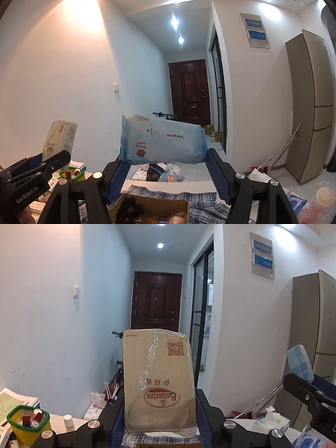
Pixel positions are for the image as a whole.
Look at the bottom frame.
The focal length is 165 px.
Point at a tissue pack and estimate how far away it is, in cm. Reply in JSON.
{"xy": [271, 421], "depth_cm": 42.7}
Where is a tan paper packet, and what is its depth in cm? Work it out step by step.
Pixel: (159, 381)
Opposite edges: (124, 381), (193, 379)
Size in the image = sqrt((193 - 124)**2 + (381 - 379)**2) = 69 px
Physical size ~ 4.7 cm
Depth = focal length * physical size / size in the image = 165 * 4.7 / 69 = 11.2 cm
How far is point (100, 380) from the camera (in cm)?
194.3
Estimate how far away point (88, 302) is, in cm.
142.5
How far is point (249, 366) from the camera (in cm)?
155.0
